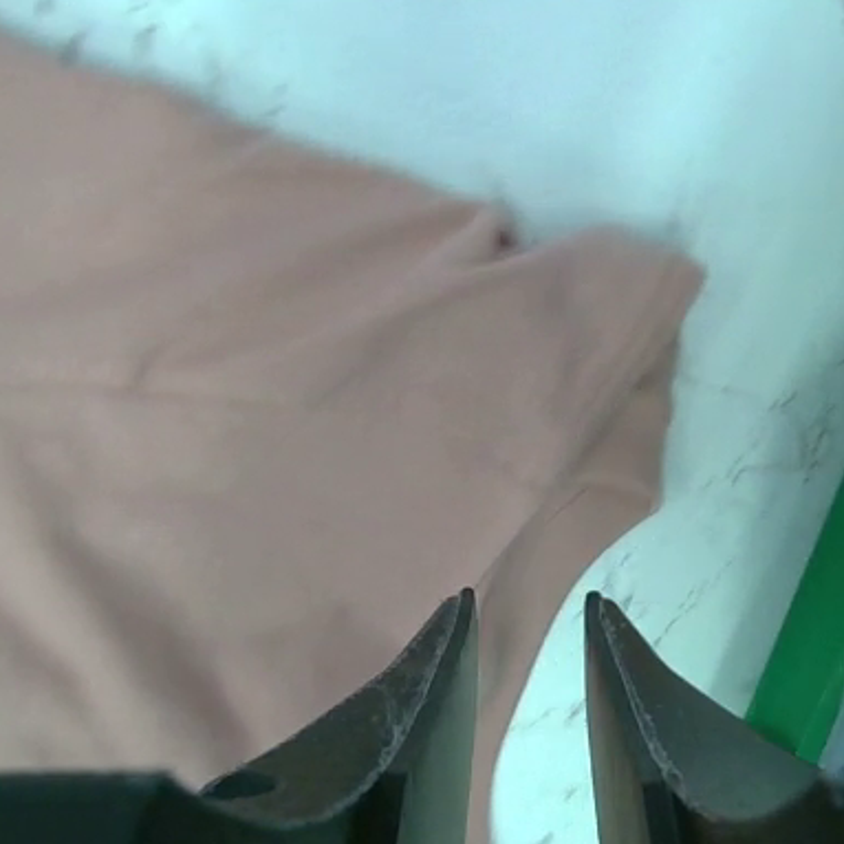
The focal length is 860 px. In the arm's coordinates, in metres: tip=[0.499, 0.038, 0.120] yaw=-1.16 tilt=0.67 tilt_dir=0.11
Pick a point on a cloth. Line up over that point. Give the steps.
Cloth: at (208, 395)
Where the gripper would land: (450, 492)
Gap right in the image ≈ -0.062 m
Gap up in the image ≈ 0.029 m
Image right, in the arm's axes = (cos(yaw), sin(yaw)) = (cos(-1.16), sin(-1.16)) = (0.399, -0.917)
Image up, in the arm's axes = (-sin(yaw), cos(yaw)) = (0.917, 0.399)
Move = gap right × image right + gap up × image up = -0.062 × (0.399, -0.917) + 0.029 × (0.917, 0.399) = (0.002, 0.068) m
Goal = tip + move = (0.499, 0.038) + (0.002, 0.068) = (0.501, 0.106) m
Distance to move = √(0.002² + 0.068²) = 0.068 m
Lined up before the move (within 0.02 m)? 0.068 ≥ 0.02, so no
